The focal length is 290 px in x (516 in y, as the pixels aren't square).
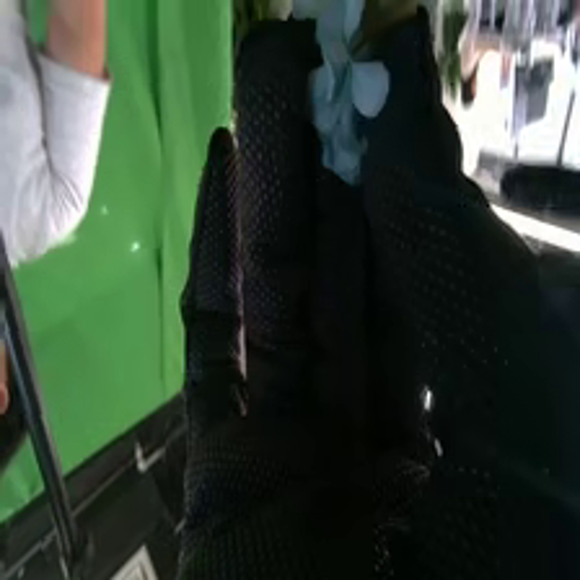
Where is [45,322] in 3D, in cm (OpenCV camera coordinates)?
(-97.7, 7.6, 114.3)

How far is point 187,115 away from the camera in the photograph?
133.7cm

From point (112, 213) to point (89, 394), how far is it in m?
0.49

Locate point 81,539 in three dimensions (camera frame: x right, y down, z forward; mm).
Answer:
(-315, 211, 432)

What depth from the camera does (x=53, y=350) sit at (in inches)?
46.51

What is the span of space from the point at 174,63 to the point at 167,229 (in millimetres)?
420

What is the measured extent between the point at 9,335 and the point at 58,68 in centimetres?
35.5

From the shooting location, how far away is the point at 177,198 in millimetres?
1388

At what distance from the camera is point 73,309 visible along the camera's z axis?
3.940 feet

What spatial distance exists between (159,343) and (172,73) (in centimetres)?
74.8

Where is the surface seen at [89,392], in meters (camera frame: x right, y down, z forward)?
(-0.918, 0.265, 1.308)

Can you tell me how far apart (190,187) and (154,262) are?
265mm

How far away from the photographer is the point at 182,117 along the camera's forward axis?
132.2cm

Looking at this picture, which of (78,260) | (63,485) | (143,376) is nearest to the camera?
(63,485)

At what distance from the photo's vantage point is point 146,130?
1.22 meters

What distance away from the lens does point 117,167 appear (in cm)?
117.7

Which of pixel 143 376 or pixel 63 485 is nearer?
pixel 63 485

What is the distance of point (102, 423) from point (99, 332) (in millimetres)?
265

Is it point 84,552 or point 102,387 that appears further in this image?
point 102,387

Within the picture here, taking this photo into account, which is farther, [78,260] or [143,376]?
[143,376]

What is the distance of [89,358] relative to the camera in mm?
1283

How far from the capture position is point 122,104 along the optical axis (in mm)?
1141

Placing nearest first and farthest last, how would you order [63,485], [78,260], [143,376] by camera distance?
[63,485], [78,260], [143,376]
